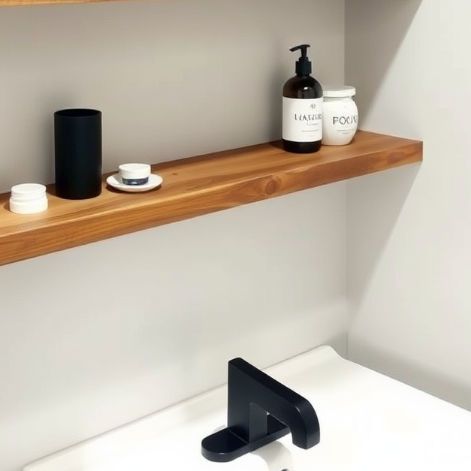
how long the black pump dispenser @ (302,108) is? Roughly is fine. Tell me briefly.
I'd guess 0.2 metres.
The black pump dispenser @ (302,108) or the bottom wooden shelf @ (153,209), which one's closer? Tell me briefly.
The bottom wooden shelf, I think.
